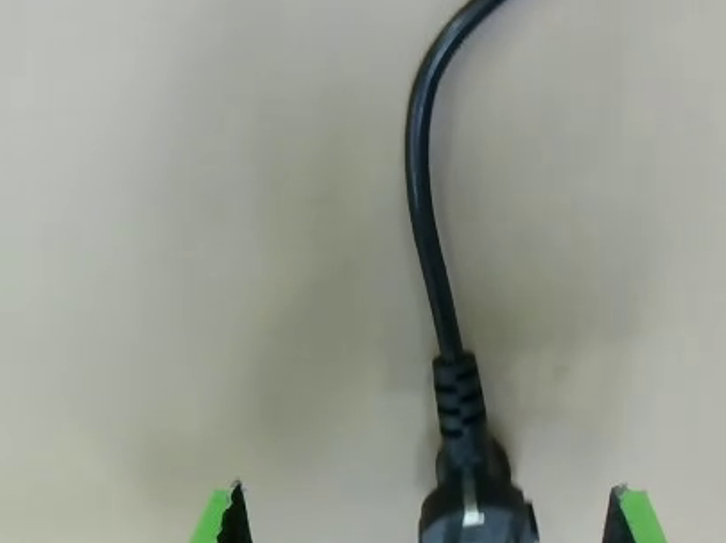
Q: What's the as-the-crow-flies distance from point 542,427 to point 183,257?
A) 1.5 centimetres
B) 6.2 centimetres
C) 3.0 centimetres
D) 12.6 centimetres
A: D
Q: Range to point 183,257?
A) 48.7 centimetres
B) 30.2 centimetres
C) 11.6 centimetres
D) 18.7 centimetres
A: D
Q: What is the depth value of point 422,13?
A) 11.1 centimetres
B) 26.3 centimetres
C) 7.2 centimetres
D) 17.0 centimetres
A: D
